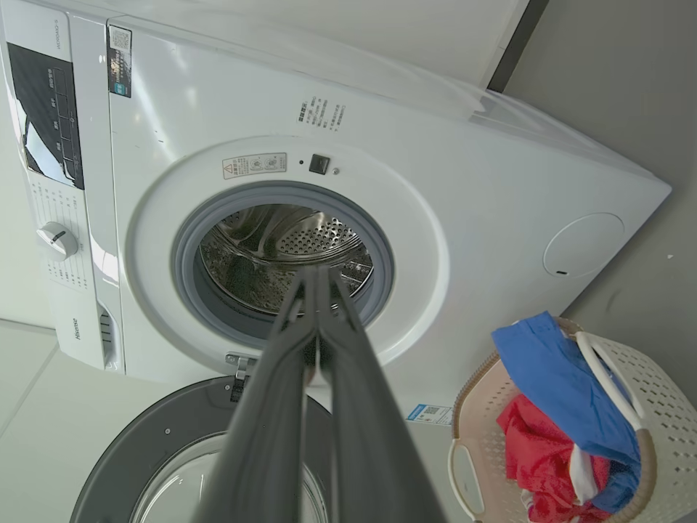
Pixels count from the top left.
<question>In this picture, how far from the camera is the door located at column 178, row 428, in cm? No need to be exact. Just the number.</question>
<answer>56</answer>
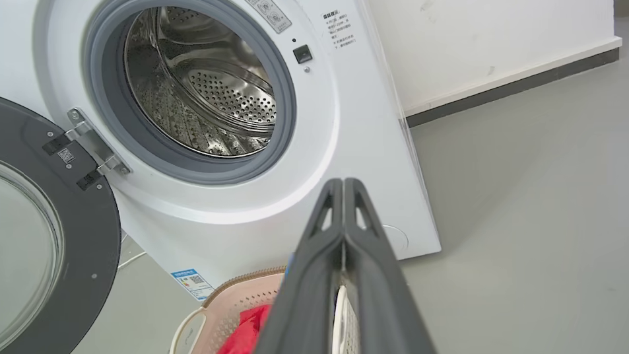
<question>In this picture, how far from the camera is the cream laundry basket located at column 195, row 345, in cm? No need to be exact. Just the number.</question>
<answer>60</answer>
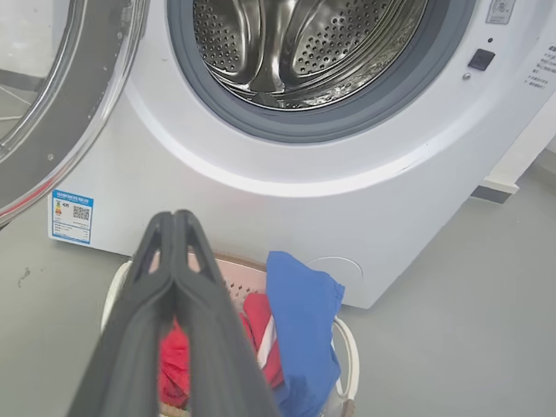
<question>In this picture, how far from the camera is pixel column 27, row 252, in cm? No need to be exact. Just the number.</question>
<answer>60</answer>
